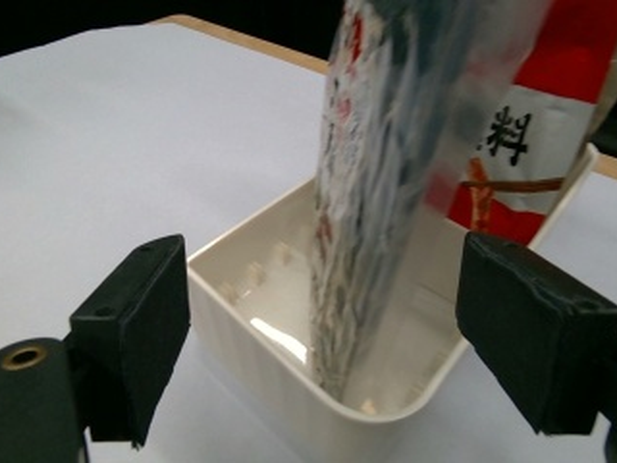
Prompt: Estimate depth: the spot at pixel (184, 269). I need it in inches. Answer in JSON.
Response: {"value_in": 3.6}

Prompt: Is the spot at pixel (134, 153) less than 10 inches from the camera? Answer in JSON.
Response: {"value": false}

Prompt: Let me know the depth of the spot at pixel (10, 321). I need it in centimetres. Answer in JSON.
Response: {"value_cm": 26.0}

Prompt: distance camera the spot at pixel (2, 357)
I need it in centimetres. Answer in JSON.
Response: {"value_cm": 6.0}

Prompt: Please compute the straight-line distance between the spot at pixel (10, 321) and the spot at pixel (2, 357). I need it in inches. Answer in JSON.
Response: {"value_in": 9.9}

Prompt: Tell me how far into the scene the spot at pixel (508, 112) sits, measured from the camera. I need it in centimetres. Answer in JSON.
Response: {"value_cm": 21.6}

